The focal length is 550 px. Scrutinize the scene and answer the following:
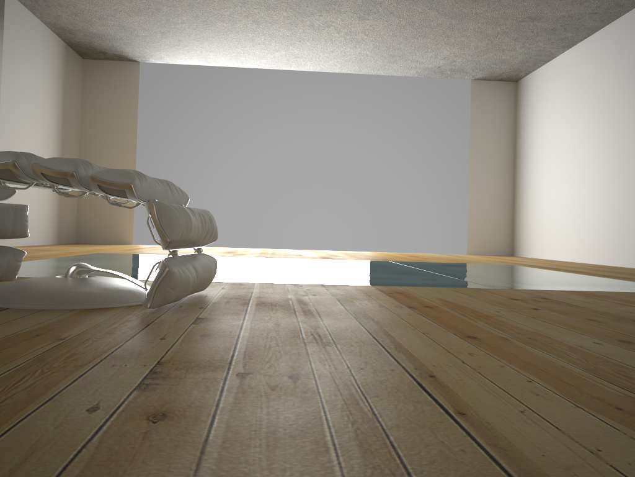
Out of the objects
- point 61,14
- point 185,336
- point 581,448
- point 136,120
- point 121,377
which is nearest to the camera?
point 581,448

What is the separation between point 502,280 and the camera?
9.98 ft

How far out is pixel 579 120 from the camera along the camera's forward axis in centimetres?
610

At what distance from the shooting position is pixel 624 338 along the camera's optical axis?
1315 millimetres

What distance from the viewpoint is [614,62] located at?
5484 mm

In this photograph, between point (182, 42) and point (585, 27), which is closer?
point (585, 27)

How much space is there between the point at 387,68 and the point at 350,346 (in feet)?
21.8

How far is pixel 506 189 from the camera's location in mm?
7721

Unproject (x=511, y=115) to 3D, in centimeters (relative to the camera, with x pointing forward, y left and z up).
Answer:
(774, -273, 150)

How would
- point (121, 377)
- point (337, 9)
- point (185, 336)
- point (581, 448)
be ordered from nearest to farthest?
1. point (581, 448)
2. point (121, 377)
3. point (185, 336)
4. point (337, 9)

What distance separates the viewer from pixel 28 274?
2.48 m

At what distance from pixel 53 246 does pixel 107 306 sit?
478 cm

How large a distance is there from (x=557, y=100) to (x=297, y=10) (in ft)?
11.0

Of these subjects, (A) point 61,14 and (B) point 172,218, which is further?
(A) point 61,14

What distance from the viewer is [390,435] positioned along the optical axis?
624mm

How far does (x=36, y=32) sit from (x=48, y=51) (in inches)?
12.5

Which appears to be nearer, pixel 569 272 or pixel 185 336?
pixel 185 336

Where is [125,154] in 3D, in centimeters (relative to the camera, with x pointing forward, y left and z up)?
(734, 256, 89)

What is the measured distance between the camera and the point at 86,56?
7.22 m

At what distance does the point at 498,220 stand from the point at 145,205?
6899 millimetres

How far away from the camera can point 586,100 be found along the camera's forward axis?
5.96 meters

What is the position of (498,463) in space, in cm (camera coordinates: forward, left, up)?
(56, -18, -24)

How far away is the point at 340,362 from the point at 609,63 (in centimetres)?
575
